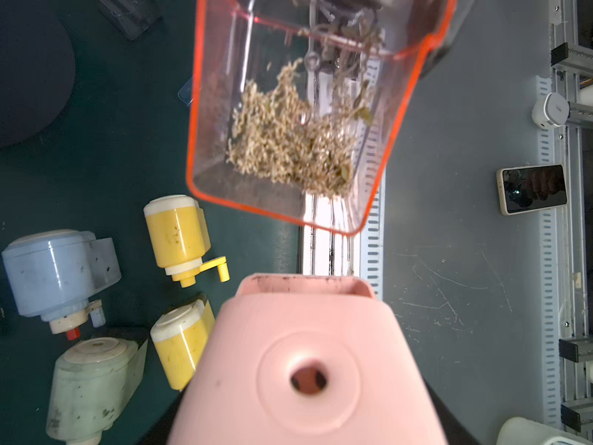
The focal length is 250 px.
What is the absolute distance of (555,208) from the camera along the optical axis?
1.523 feet

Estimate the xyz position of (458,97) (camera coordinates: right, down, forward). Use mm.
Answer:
(283, -204, 420)

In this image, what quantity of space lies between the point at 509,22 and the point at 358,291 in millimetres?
654

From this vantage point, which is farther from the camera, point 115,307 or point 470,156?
point 470,156

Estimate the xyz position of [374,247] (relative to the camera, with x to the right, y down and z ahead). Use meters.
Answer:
(0.119, 0.035, 0.377)

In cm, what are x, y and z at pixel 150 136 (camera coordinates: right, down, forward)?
(-18.2, -10.1, 31.5)

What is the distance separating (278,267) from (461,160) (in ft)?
1.16

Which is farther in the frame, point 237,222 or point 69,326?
point 237,222

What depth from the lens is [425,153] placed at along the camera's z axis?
402 mm

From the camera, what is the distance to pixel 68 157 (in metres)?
0.29

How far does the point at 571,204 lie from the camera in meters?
0.48

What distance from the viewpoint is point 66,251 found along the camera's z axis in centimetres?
22.7

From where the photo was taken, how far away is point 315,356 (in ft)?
0.20

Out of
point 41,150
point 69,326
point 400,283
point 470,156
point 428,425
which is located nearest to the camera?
point 428,425

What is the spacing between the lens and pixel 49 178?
11.46 inches

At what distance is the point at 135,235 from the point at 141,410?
195 mm

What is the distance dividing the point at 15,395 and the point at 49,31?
378 mm

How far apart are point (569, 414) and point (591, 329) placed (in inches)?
6.20

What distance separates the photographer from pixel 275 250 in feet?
1.14

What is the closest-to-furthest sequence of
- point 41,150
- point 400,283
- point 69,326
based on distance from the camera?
point 69,326 → point 41,150 → point 400,283

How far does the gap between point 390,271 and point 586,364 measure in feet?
1.53

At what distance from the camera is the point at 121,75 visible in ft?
1.01

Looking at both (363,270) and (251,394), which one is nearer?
(251,394)
